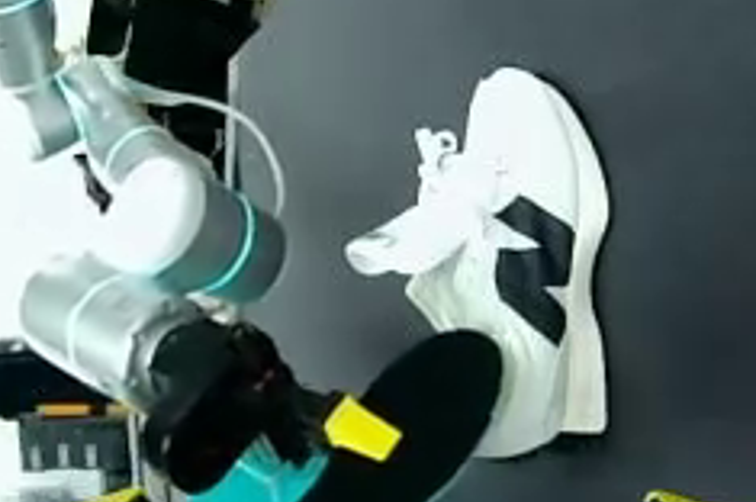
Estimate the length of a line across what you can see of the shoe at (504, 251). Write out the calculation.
Actual size ≈ 24.6 cm
Endpoints: (423, 130), (607, 402)
Size in the image = √((607 - 423)² + (402 - 130)²) = 328 px
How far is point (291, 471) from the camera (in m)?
0.648
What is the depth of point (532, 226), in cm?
46.5
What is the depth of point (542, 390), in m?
0.445
